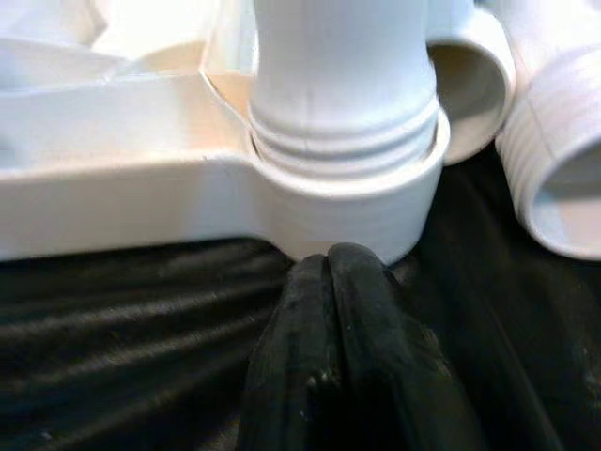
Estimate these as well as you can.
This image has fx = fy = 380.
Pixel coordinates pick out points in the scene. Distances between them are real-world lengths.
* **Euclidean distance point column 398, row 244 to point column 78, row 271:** 4.9 inches
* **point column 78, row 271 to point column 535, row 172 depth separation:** 1.4 inches
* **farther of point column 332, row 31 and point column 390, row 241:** Point column 390, row 241
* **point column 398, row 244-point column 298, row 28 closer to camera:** Point column 298, row 28
